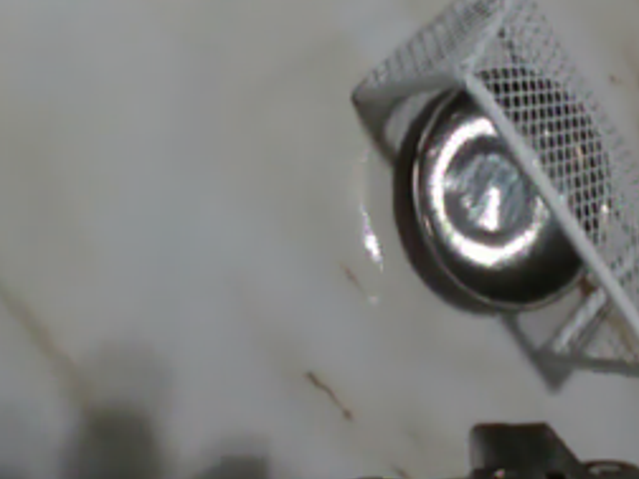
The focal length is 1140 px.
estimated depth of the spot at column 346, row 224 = 35.7 centimeters
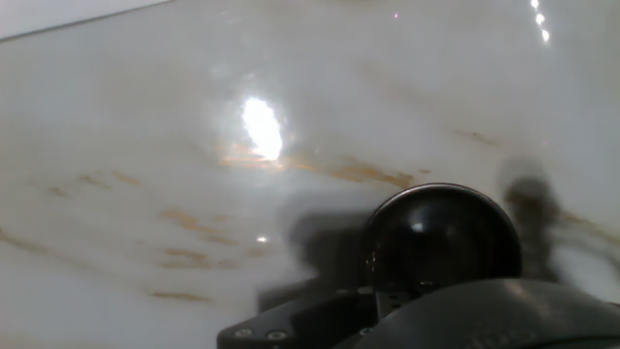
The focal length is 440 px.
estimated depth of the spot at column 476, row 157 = 22.6 centimeters
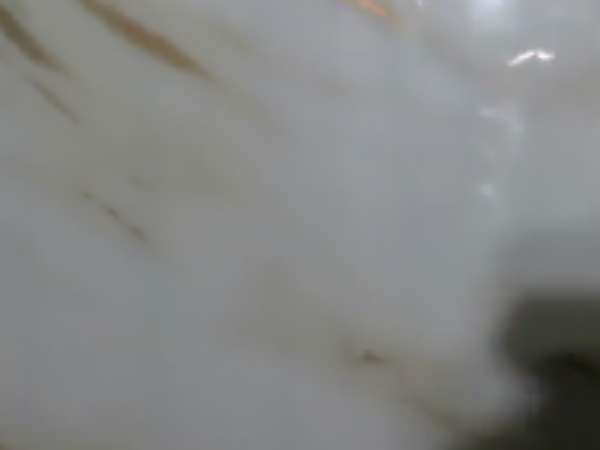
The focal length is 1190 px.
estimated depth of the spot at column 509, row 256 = 41.7 centimeters
